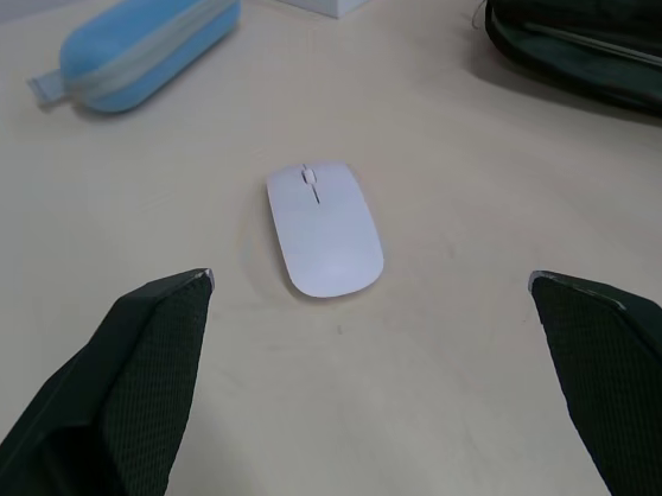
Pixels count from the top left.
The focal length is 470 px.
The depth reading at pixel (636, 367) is 6.9 centimeters.
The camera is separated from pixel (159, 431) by 7.2 centimeters.
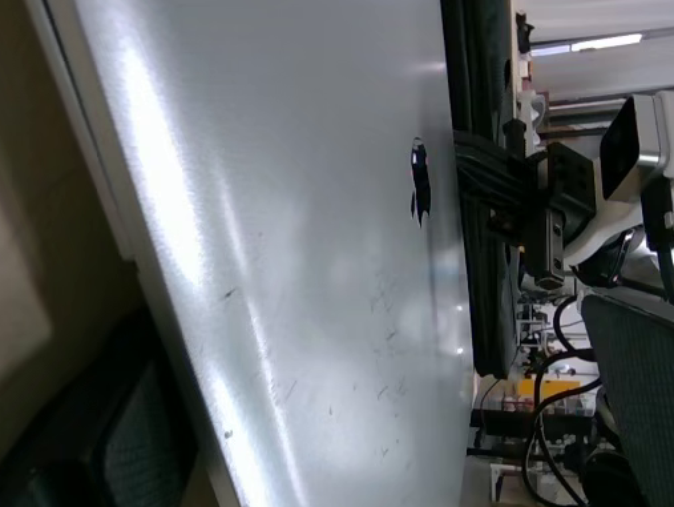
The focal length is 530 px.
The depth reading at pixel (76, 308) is 7.6 centimeters.
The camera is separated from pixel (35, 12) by 5.5 centimeters.
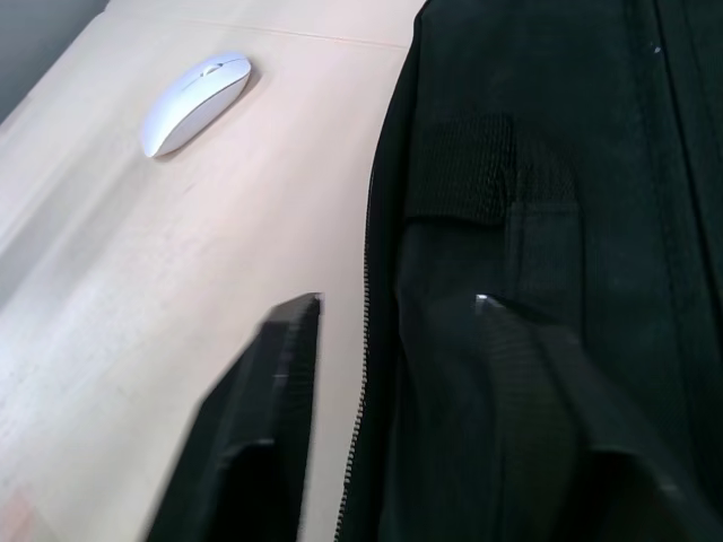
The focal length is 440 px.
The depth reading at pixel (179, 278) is 27.6 centimeters.
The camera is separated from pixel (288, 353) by 7.3 centimeters.
